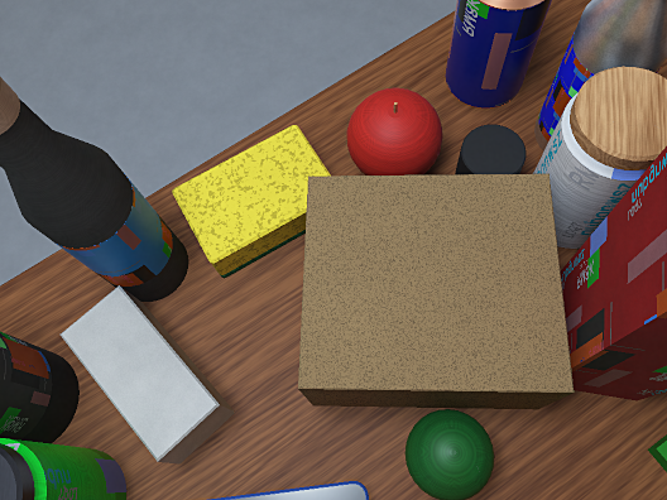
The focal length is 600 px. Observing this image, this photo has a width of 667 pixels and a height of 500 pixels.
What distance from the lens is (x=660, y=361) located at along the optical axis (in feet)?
1.02

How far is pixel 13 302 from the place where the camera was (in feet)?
1.57

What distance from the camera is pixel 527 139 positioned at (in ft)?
1.63

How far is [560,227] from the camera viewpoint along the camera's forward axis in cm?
43.0

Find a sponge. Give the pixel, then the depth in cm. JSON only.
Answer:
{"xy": [252, 201], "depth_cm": 45.4}

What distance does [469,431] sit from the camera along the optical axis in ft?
1.21

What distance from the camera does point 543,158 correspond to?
41.0 cm

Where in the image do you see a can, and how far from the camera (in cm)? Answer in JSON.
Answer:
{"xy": [498, 23], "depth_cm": 41.5}

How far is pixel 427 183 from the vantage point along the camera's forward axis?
1.297 feet

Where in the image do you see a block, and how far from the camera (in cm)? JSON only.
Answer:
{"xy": [147, 376], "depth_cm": 40.0}

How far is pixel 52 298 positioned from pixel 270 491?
0.23 m

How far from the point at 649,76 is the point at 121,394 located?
385 millimetres

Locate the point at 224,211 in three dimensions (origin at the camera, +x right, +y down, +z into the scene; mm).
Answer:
(-82, -29, 453)

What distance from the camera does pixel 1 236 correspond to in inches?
54.69

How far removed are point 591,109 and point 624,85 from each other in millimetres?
26

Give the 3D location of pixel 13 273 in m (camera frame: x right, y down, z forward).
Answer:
(-0.719, 0.053, 1.353)

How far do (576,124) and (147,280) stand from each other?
0.30 metres
